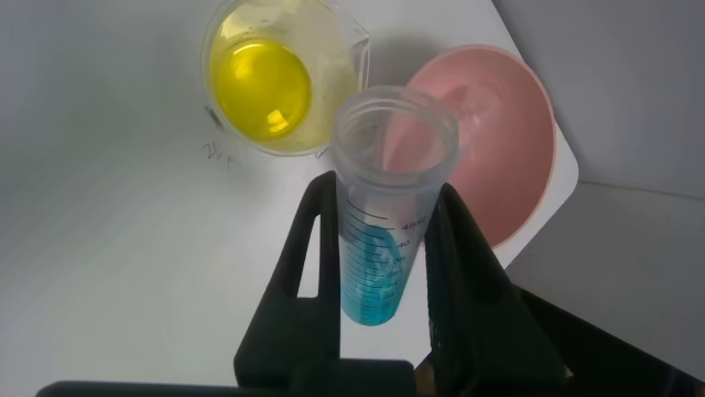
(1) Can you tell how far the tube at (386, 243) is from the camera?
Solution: 11.5 cm.
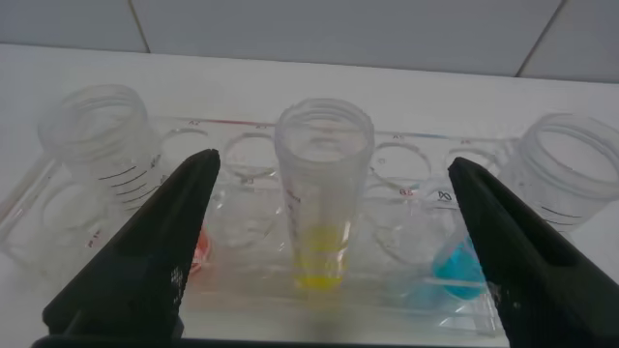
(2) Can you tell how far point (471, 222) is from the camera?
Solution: 10.6 cm.
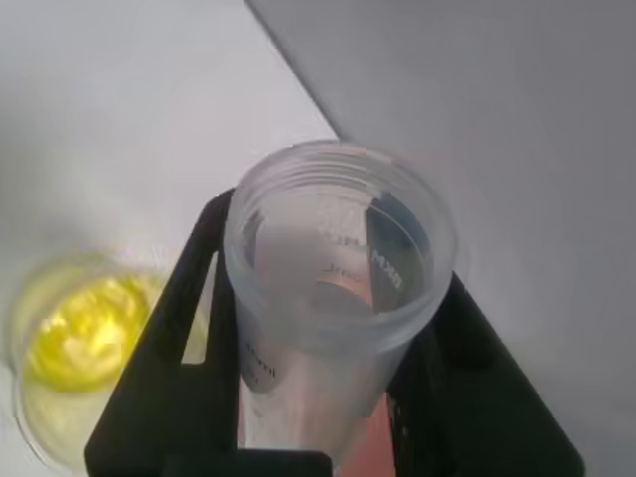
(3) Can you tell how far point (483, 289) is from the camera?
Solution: 38.7 cm.
